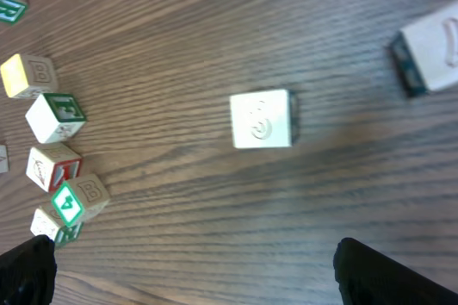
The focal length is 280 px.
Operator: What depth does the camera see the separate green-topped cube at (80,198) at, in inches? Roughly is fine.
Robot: 9 inches.
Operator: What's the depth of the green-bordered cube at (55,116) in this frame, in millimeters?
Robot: 219 millimeters.
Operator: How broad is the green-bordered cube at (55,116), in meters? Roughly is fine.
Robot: 0.04 meters.
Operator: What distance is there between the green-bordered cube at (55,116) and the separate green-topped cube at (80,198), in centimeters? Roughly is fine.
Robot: 7 centimeters.
